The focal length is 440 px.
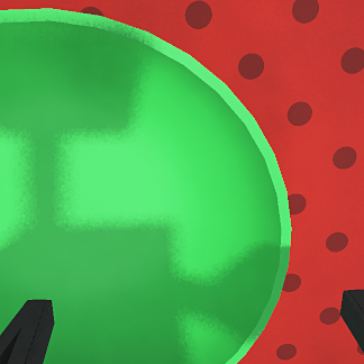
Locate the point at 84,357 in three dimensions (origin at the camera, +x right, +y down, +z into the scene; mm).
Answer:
(-38, 68, 173)

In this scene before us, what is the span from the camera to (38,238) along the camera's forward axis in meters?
0.17

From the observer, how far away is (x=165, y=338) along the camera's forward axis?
0.561 feet

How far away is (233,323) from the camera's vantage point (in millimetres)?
158

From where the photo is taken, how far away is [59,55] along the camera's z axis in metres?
0.13

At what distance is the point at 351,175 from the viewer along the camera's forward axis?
0.17 metres

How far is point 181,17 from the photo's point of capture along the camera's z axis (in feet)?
0.47

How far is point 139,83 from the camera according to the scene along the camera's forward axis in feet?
0.45

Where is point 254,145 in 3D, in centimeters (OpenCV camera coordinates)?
(2.1, -1.1, 12.7)

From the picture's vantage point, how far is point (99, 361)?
6.81 inches

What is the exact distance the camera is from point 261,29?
0.483 feet
